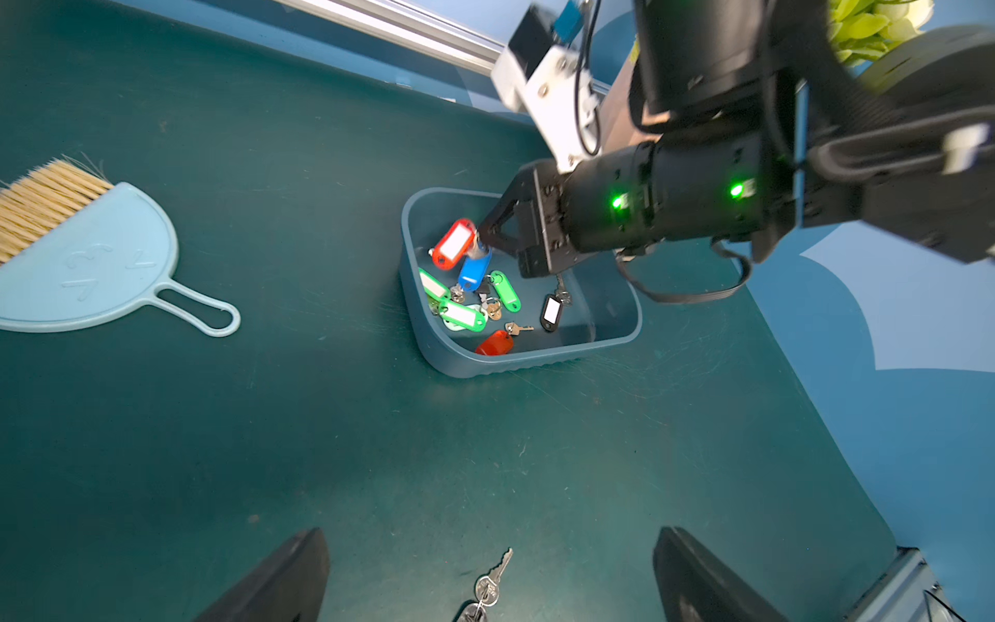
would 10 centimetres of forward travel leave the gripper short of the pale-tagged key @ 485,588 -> no
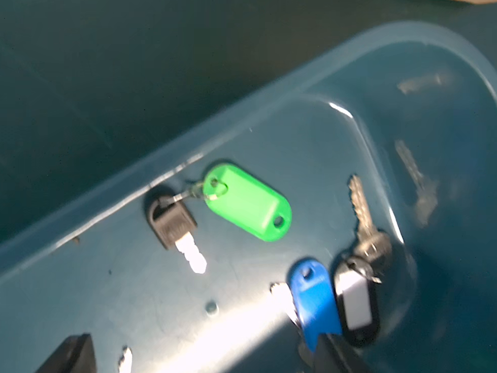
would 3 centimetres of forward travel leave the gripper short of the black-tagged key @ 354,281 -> yes
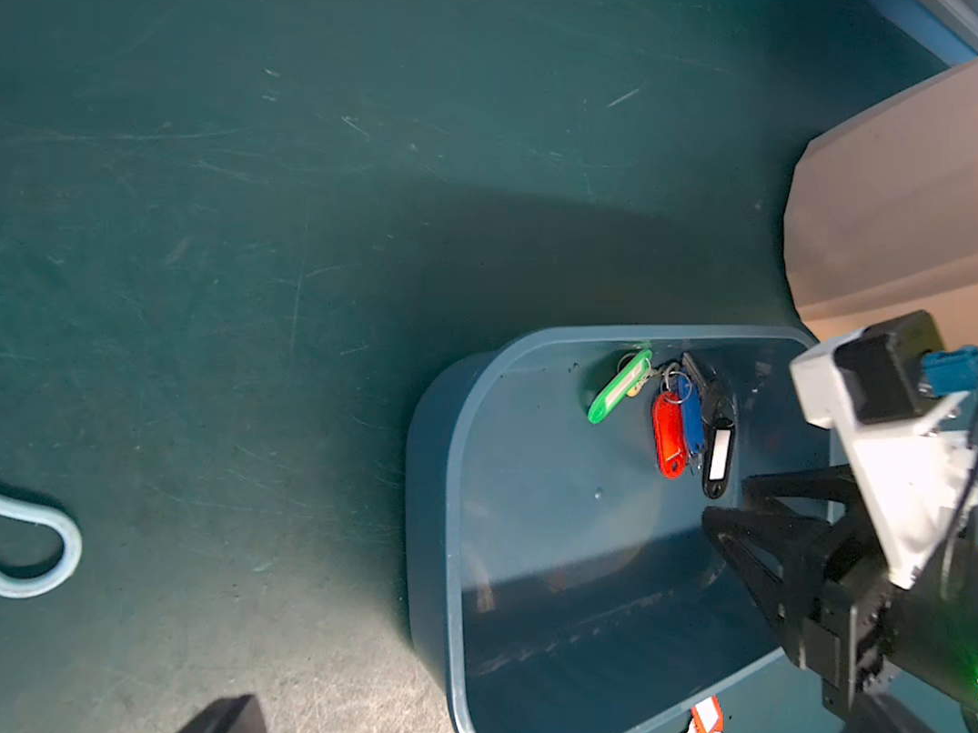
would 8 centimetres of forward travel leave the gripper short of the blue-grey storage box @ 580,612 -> yes
